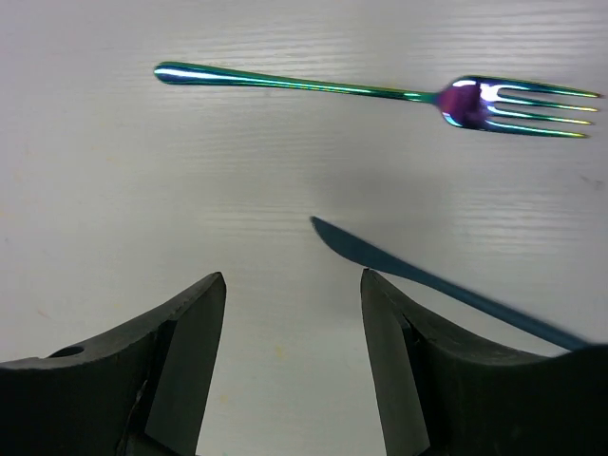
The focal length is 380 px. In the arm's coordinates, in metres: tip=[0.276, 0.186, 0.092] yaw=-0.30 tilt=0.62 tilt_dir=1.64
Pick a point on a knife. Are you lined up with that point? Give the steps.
Knife: at (349, 246)
Where the gripper would land if lowered vertically: (327, 231)
Offset right in the image ≈ 0.013 m
Offset up in the image ≈ -0.008 m
Image right, in the arm's axes = (cos(yaw), sin(yaw)) = (cos(-0.30), sin(-0.30)) = (0.955, -0.296)
Image up, in the arm's axes = (-sin(yaw), cos(yaw)) = (0.296, 0.955)
Move = offset right × image right + offset up × image up = 0.013 × (0.955, -0.296) + (-0.008) × (0.296, 0.955) = (0.010, -0.011) m
Target = tip + move = (0.276, 0.186) + (0.010, -0.011) = (0.286, 0.175) m
Distance to move = √(0.010² + (-0.011)²) = 0.015 m
Lined up (within 0.02 m)? 0.015 < 0.02, so yes
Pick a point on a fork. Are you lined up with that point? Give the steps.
Fork: at (471, 102)
Where the gripper would land if lowered vertically: (327, 231)
Offset right in the image ≈ 0.068 m
Offset up in the image ≈ 0.067 m
Image right, in the arm's axes = (cos(yaw), sin(yaw)) = (cos(-0.30), sin(-0.30)) = (0.955, -0.296)
Image up, in the arm's axes = (-sin(yaw), cos(yaw)) = (0.296, 0.955)
Move = offset right × image right + offset up × image up = 0.068 × (0.955, -0.296) + 0.067 × (0.296, 0.955) = (0.085, 0.044) m
Target = tip + move = (0.276, 0.186) + (0.085, 0.044) = (0.361, 0.230) m
Distance to move = √(0.085² + 0.044²) = 0.096 m
Lined up (within 0.02 m)? 0.096 ≥ 0.02, so no
